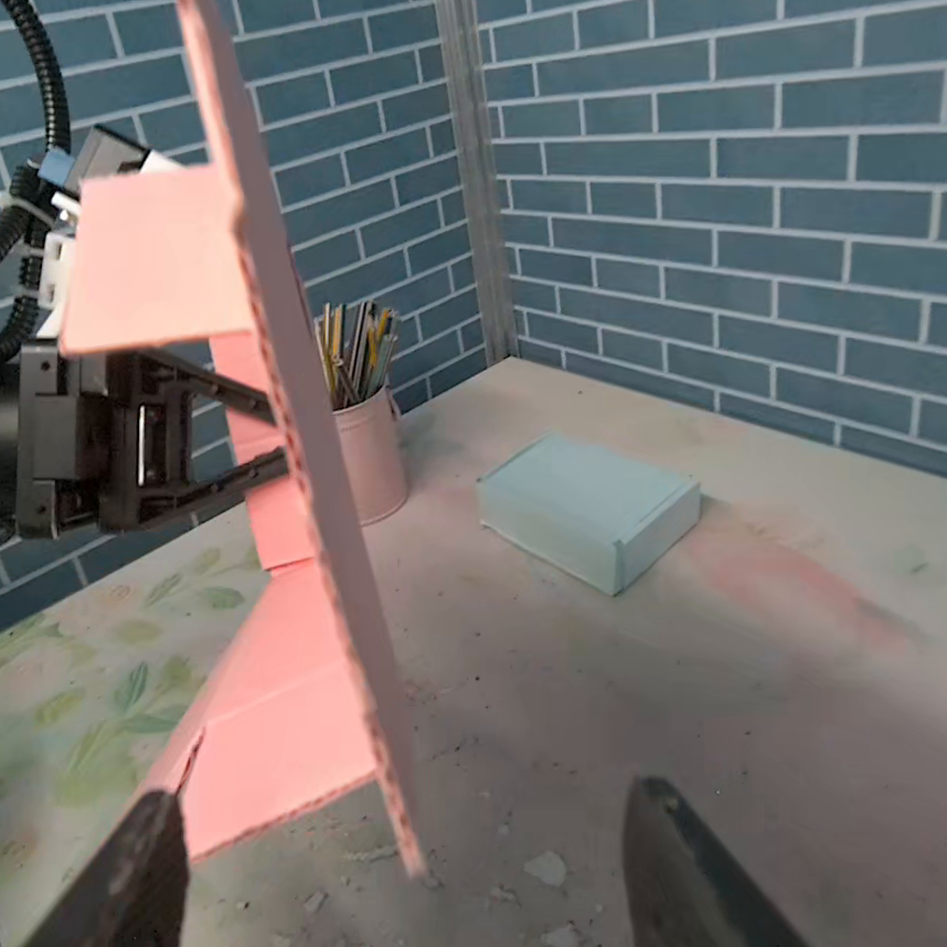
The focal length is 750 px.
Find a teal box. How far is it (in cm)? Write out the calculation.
Position in the image: (570, 499)
Edge pixels: (506, 461), (668, 546)
Size in pixels = √((668 − 506)² + (546 − 461)²) = 183 px
True size ≈ 15.2 cm
Depth = focal length × true size ÷ size in pixels = 750 × 15.2 ÷ 183 = 62.3 cm
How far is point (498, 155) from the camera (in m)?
0.930
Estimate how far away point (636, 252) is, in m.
0.820
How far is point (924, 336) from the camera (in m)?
0.617
